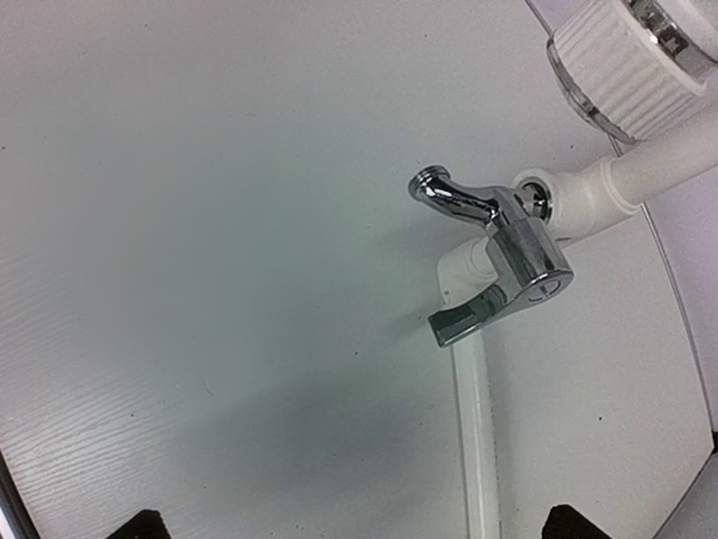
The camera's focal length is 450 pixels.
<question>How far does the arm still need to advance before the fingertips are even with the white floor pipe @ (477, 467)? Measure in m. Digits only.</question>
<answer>0.164</answer>
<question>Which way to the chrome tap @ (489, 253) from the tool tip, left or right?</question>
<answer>right</answer>
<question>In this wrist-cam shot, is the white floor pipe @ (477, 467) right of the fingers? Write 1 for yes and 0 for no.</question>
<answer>1</answer>
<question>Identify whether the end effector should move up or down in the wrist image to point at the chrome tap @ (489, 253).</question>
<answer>up</answer>
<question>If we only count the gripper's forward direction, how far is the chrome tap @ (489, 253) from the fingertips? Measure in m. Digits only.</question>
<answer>0.116</answer>
